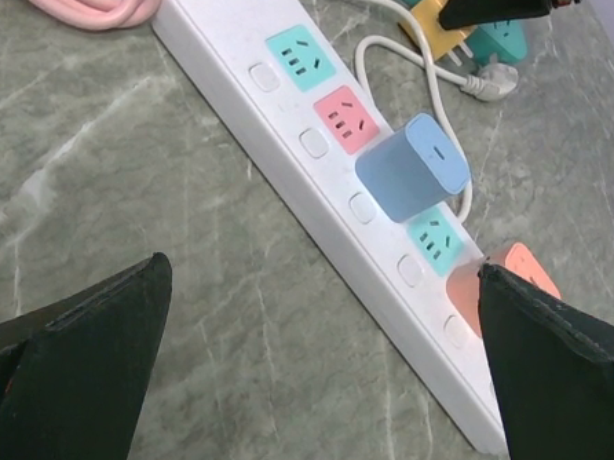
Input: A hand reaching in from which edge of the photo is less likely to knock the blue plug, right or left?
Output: left
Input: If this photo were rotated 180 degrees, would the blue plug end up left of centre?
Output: yes
